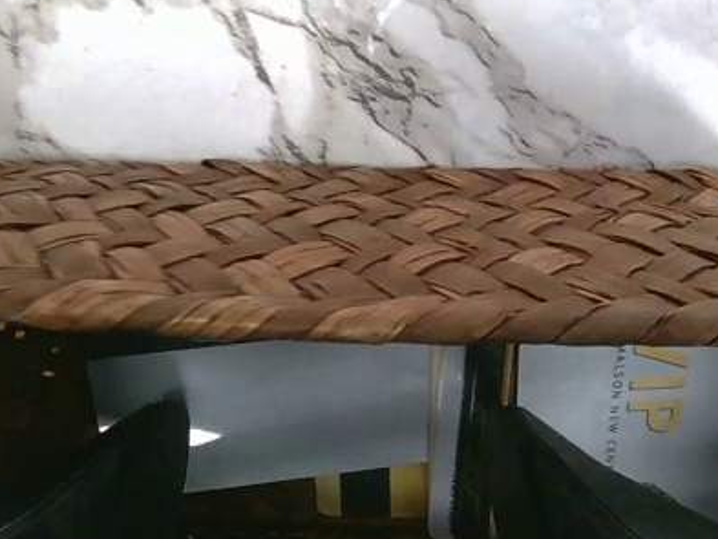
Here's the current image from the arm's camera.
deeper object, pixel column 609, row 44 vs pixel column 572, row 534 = Pixel column 609, row 44.
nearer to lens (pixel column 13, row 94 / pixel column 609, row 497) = Pixel column 609, row 497.
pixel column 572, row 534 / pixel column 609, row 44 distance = 10 centimetres.
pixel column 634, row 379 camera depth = 15 centimetres.
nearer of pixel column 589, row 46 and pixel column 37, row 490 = Pixel column 37, row 490.
